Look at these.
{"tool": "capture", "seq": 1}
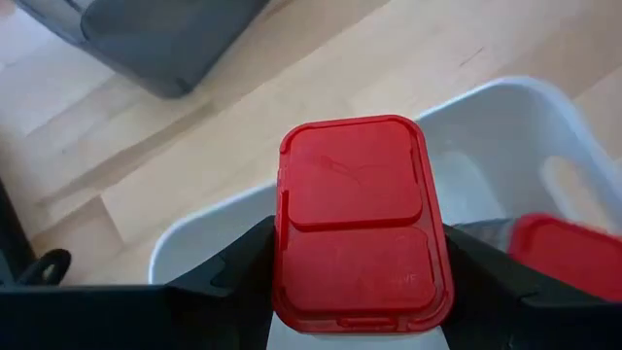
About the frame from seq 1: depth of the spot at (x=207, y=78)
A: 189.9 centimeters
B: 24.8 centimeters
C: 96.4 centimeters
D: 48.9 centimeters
B

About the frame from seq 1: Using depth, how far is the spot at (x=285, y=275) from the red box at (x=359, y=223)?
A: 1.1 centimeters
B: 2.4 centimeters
B

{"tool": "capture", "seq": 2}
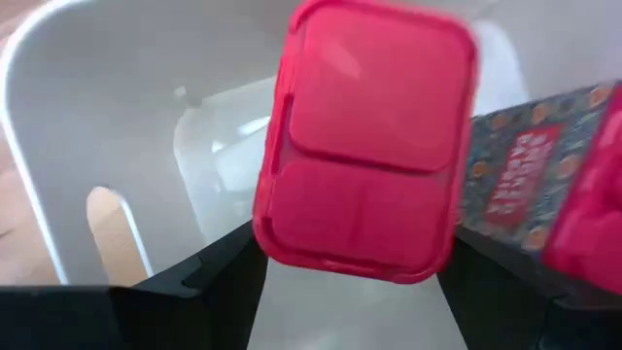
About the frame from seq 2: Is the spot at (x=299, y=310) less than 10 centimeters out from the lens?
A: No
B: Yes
A

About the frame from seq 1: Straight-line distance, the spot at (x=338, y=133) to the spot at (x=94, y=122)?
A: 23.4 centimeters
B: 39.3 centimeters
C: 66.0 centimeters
A

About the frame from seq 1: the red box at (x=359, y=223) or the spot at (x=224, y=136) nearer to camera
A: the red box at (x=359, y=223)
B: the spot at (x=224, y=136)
A

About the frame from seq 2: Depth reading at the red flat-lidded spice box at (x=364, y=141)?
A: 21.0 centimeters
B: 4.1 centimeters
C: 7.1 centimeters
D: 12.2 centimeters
C

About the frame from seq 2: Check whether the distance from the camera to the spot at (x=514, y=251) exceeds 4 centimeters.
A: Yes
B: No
A

